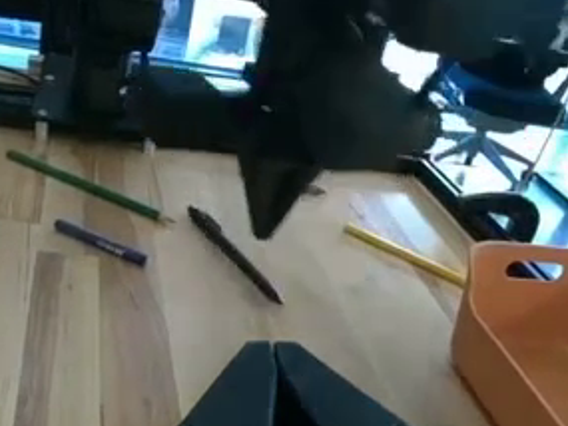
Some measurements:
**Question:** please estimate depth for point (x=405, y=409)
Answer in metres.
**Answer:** 0.400

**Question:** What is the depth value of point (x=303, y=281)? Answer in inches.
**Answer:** 19.8

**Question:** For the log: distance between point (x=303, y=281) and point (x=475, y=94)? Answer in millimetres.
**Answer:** 2807

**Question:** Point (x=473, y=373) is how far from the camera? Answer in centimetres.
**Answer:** 42.6

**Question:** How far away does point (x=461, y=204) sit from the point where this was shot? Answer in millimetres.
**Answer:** 680

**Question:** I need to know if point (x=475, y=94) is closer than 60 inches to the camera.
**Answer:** no

